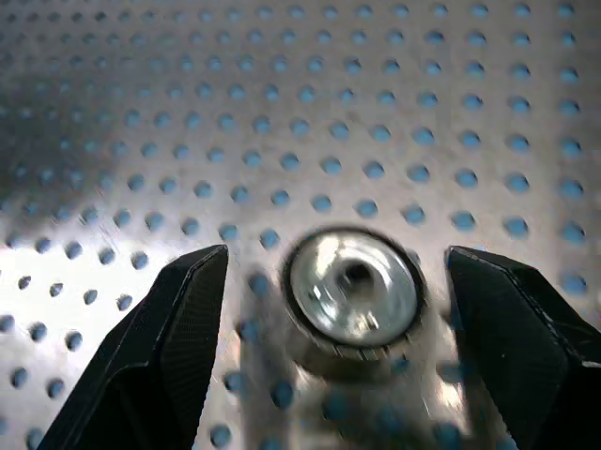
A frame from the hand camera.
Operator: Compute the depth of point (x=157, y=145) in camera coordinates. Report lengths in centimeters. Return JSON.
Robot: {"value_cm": 15.6}
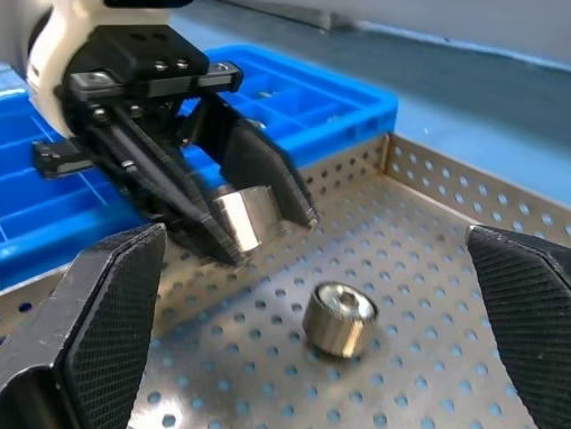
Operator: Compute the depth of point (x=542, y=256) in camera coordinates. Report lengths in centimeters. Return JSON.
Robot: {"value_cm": 7.9}
